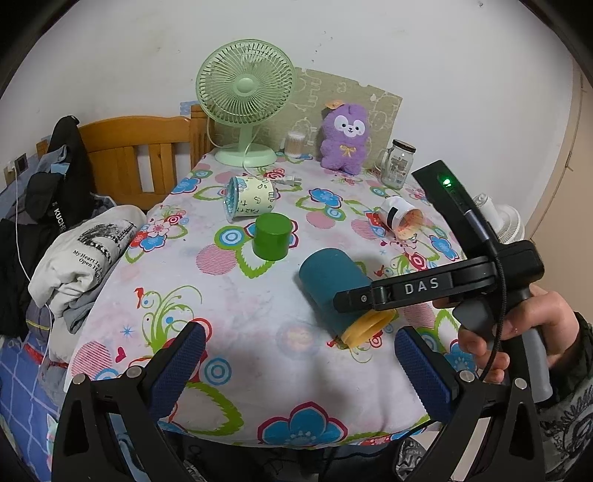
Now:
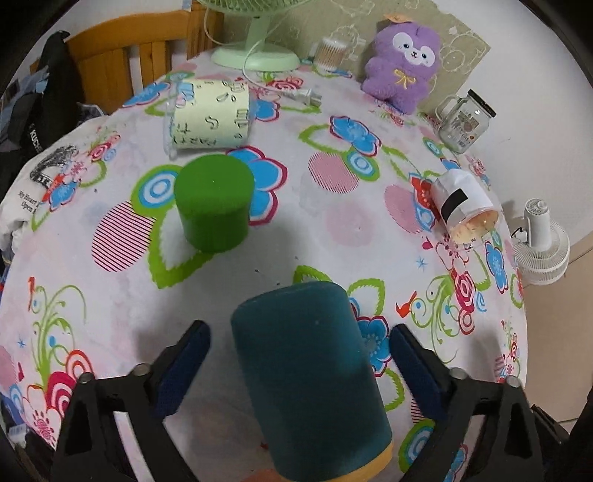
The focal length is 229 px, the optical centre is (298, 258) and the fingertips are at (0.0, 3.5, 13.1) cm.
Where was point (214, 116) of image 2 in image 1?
[258, 196]
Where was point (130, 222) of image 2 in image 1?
[219, 253]
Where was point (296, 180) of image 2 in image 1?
[303, 226]
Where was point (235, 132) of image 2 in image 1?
[268, 205]
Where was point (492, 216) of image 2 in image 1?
[416, 214]
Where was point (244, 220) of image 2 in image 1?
[288, 241]
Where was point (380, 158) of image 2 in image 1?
[344, 207]
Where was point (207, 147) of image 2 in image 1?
[253, 214]
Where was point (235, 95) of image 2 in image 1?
[265, 184]
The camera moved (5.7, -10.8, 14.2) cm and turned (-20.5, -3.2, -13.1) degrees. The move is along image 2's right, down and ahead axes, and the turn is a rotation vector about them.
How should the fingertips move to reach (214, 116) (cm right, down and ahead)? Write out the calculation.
In image 1: (258, 196)
Lens distortion: too large to triangulate
Estimated depth ≈ 14.2 cm
Right of the camera ≈ -6.5 cm
Down from the camera ≈ -10.9 cm
From the fingertips = (right, down, depth) - fingertips = (-6.5, -10.9, 14.2) - (0.0, 3.5, 13.1) = (-6.5, -14.4, 1.1) cm
Would closing now pinch that exact spot? no
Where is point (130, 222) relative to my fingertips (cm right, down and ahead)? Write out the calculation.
In image 1: (219, 253)
Lens distortion: too large to triangulate
Estimated depth ≈ 14.2 cm
Right of the camera ≈ -13.3 cm
Down from the camera ≈ -2.9 cm
From the fingertips = (right, down, depth) - fingertips = (-13.3, -2.9, 14.2) - (0.0, 3.5, 13.1) = (-13.3, -6.4, 1.1) cm
Would closing now pinch that exact spot? no
